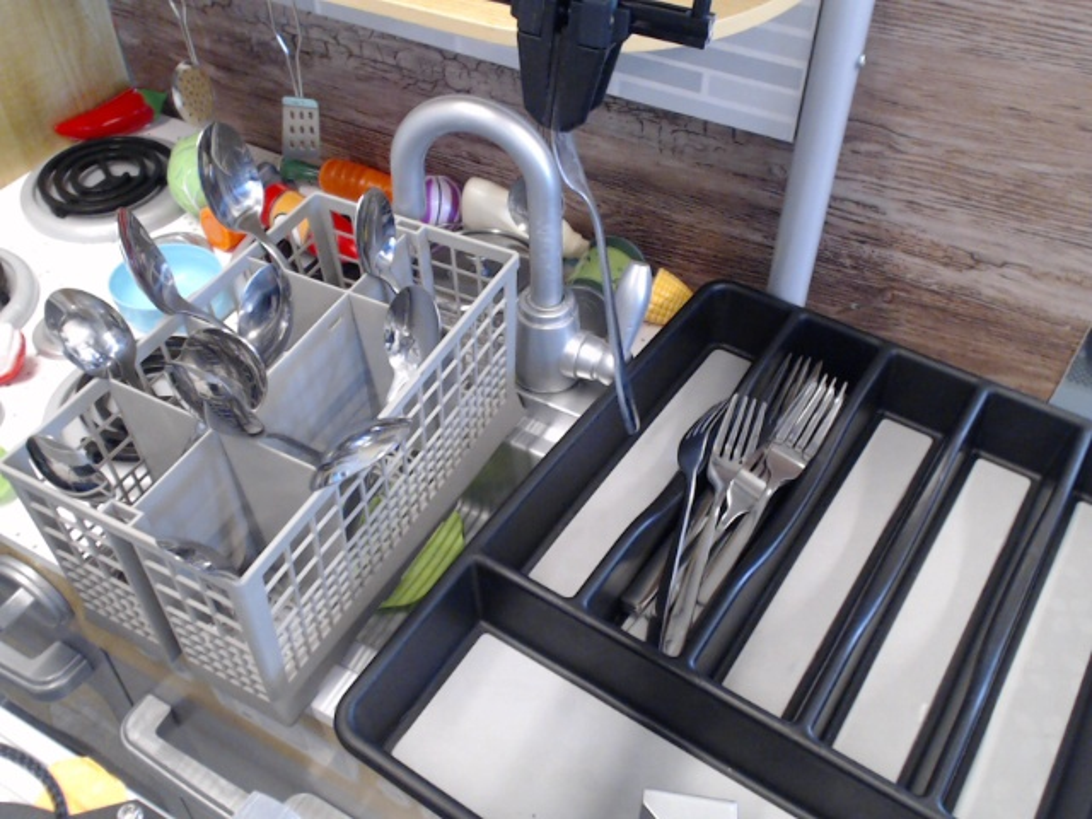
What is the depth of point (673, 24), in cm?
36.5
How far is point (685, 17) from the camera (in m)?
0.362
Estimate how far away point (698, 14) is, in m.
0.362
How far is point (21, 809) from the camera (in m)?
0.260
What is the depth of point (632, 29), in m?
0.372
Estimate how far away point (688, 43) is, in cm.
36.7
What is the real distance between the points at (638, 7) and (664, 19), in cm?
1.0
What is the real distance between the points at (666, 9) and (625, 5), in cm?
1.5
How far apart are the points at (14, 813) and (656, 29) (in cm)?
31.1
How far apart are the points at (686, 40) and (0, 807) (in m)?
0.315
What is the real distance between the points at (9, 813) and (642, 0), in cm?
31.9
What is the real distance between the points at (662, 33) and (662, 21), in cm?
0.4
